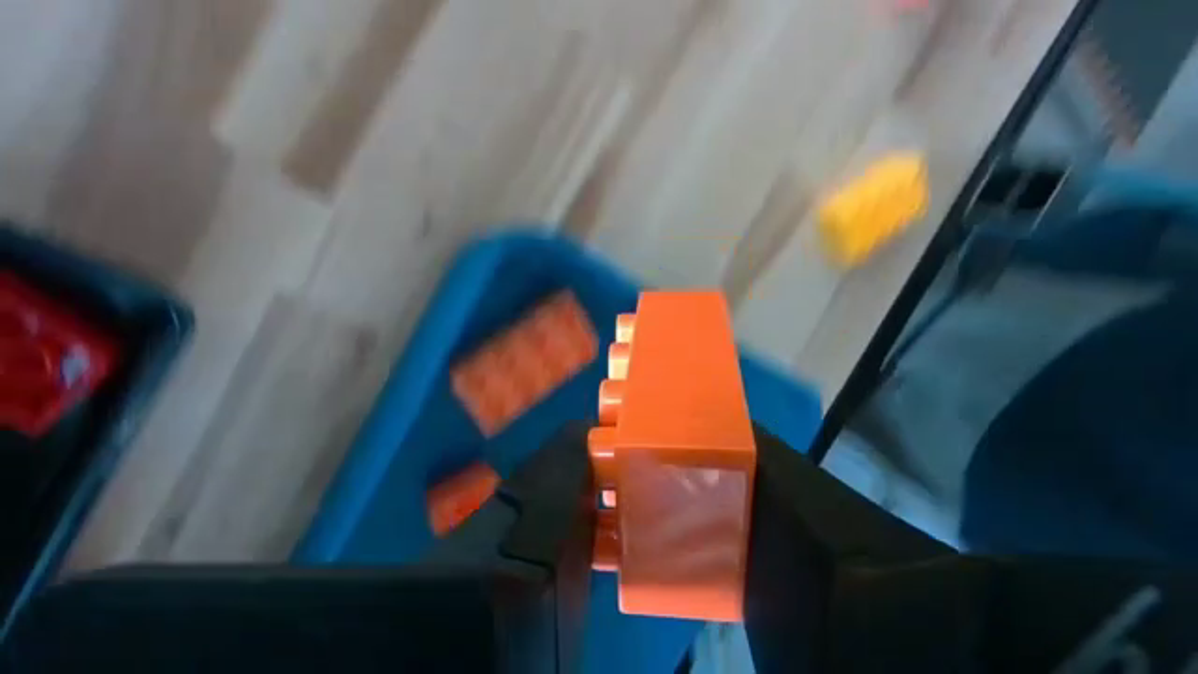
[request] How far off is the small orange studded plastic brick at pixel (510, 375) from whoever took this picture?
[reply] The small orange studded plastic brick at pixel (510, 375) sits about 267 mm away.
